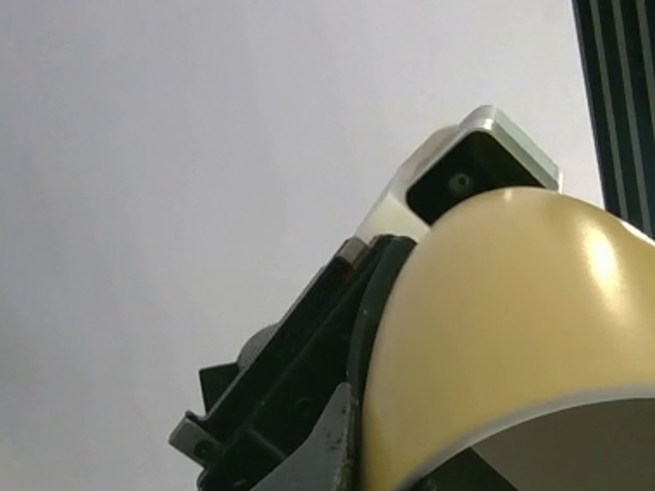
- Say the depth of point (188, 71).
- Around 80.6 cm
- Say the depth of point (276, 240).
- Around 82.4 cm
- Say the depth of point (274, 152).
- Around 82.2 cm
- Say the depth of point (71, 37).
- Around 78.8 cm
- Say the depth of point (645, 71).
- Around 257.2 cm
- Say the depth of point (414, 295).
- Around 13.1 cm
